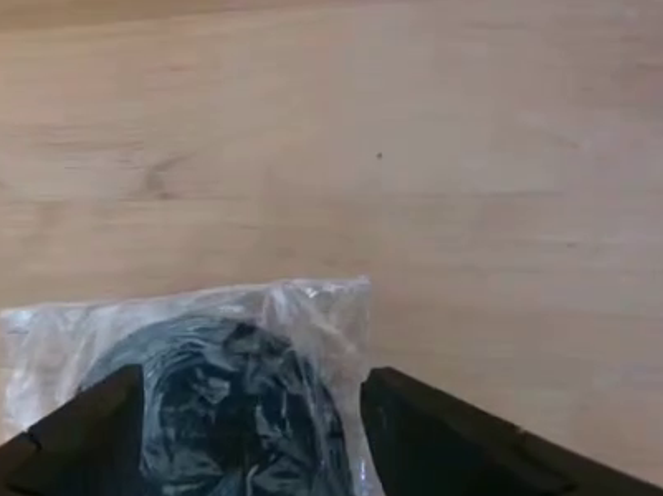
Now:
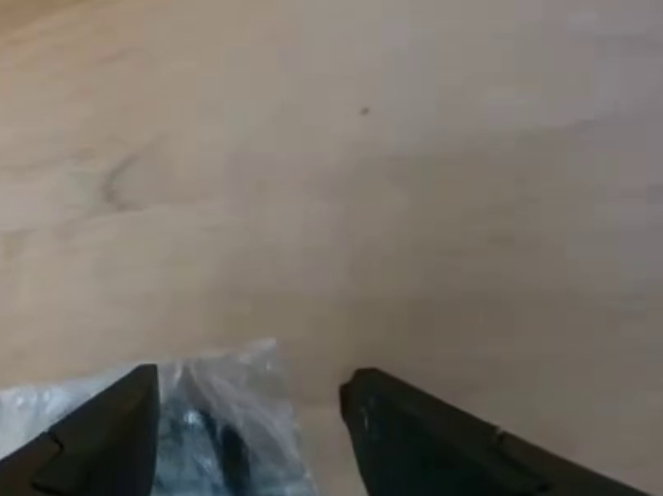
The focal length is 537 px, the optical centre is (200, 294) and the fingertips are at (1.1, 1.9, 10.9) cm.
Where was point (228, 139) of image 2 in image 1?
[266, 155]
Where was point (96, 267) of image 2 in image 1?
[128, 243]
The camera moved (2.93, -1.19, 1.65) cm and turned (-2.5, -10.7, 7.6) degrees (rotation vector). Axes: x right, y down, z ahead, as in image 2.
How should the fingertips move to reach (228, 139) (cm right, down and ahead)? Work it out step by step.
In image 1: (266, 155)
Lens distortion: small
With the camera's turn undone = (266, 155) rotated by (2.5, 10.7, -7.6) degrees = (351, 109)
Parallax in x = 351 - 228 = 123 px
Pixels from centre = 351 - 200 = 151 px
Depth = (focal length * move right - pixels from centre * move ahead) / parallax = (537 * 2.93 - 151 * 1.65) / 123 = (1573.41 - 249.15) / 123 = 1324.26 / 123 = 10.8 cm
Right of the camera = (x - centre x) * depth / focal length = (228 - 200) * 10.8 / 537 = 0.6 cm
Down from the camera = (y - centre y) * depth / focal length = (139 - 294) * 10.8 / 537 = -3.1 cm
From the fingertips = (right, down, depth) - fingertips = (0.6, -3.1, 10.8) - (1.1, 1.9, 10.9) = (-0.5, -5.0, -0.1) cm
Is that point where the fingertips would close? no
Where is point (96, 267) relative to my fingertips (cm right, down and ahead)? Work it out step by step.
In image 1: (128, 243)
Lens distortion: small
With the camera's turn undone = (128, 243) rotated by (2.5, 10.7, -7.6) degrees = (221, 223)
Parallax in x = 221 - 96 = 125 px
Pixels from centre = 221 - 200 = 21 px
Depth = (focal length * move right - pixels from centre * move ahead) / parallax = (537 * 2.93 - 21 * 1.65) / 125 = (1573.41 - 34.65) / 125 = 1538.76 / 125 = 12.3 cm
Right of the camera = (x - centre x) * depth / focal length = (96 - 200) * 12.3 / 537 = -2.4 cm
Down from the camera = (y - centre y) * depth / focal length = (267 - 294) * 12.3 / 537 = -0.6 cm
From the fingertips = (right, down, depth) - fingertips = (-2.4, -0.6, 12.3) - (1.1, 1.9, 10.9) = (-3.5, -2.5, 1.4) cm
Is that point where the fingertips would close? no
